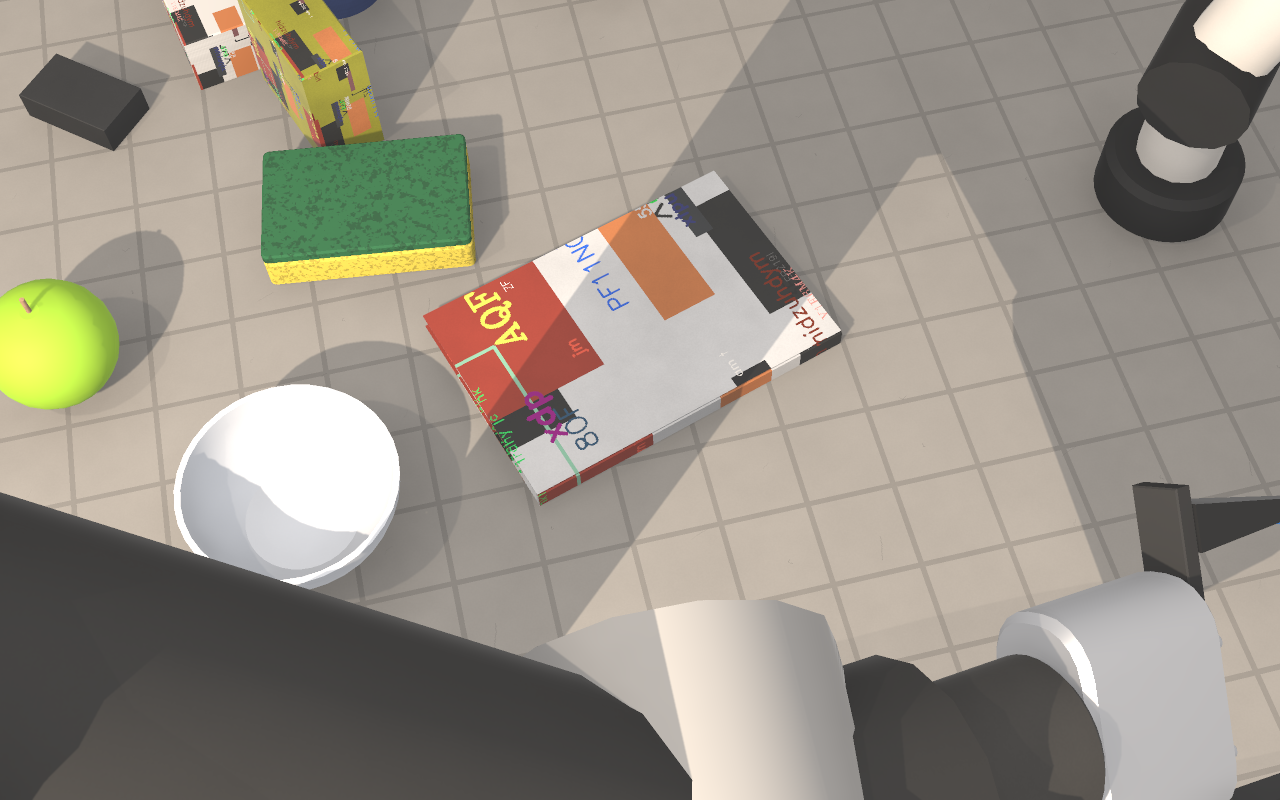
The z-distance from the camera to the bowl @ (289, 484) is 776 mm.
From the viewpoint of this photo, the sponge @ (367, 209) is 830 mm away.
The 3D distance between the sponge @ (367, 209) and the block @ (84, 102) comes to 185 mm.
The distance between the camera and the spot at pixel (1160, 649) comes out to 459 mm.
